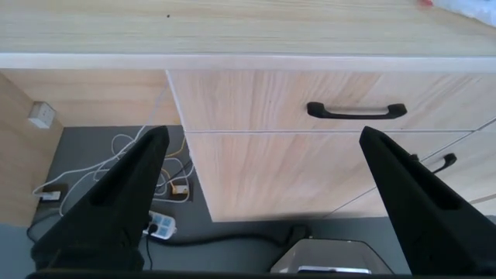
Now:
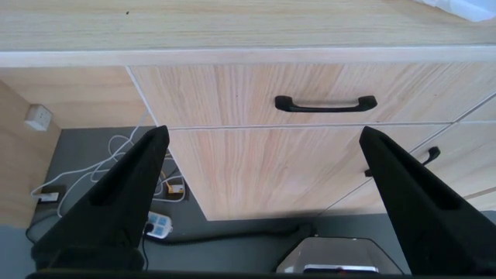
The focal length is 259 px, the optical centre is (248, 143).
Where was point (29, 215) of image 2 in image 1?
[31, 213]
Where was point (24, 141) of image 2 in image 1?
[27, 139]
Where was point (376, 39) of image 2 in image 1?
[415, 49]
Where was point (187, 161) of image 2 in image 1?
[205, 164]
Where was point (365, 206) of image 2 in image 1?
[371, 209]
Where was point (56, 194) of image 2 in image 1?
[58, 193]
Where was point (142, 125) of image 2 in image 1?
[149, 125]
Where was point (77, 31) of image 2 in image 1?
[118, 33]
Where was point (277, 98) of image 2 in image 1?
[309, 104]
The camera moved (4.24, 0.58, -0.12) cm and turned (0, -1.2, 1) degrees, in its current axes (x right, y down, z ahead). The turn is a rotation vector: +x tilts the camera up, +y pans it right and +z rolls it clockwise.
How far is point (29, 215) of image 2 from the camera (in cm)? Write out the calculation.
In image 1: (31, 213)
Lens distortion: small
Corrected for the turn = (31, 213) rotated by (0, 1.2, -1) degrees = (41, 215)
Parallax in x = 41 - 29 = 12 px
Pixels from centre = 41 - 248 = -207 px
Depth = (focal length · move right - pixels from centre · move ahead) / parallax = (259 · 4.24 - (-207) · (-0.12)) / 12 = (1098.16 - 24.84) / 12 = 1073.32 / 12 = 89.4 cm
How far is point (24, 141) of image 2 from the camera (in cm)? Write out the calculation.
In image 1: (27, 139)
Lens distortion: small
Corrected for the turn = (27, 139) rotated by (0, 1.2, -1) degrees = (36, 143)
Parallax in x = 36 - 24 = 12 px
Pixels from centre = 36 - 248 = -212 px
Depth = (focal length · move right - pixels from centre · move ahead) / parallax = (259 · 4.24 - (-212) · (-0.12)) / 12 = (1098.16 - 25.44) / 12 = 1072.72 / 12 = 89.4 cm
